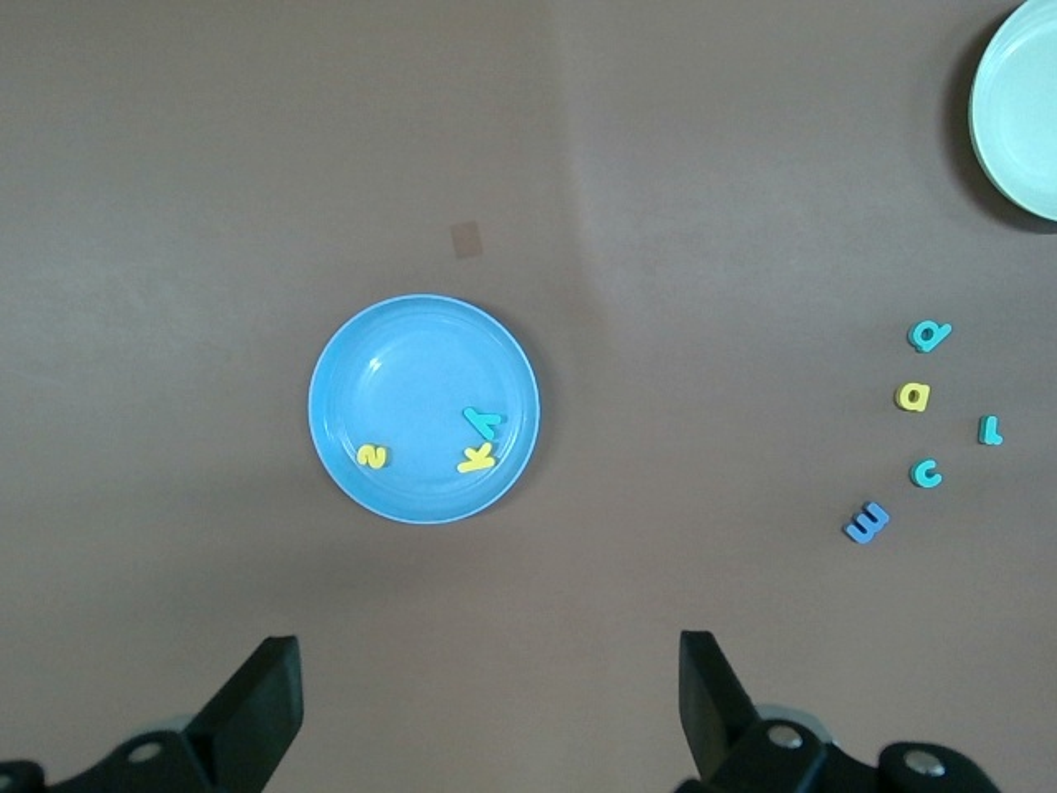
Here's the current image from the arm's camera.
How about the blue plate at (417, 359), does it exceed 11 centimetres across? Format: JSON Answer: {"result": true}
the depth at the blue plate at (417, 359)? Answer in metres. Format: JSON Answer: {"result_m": 0.564}
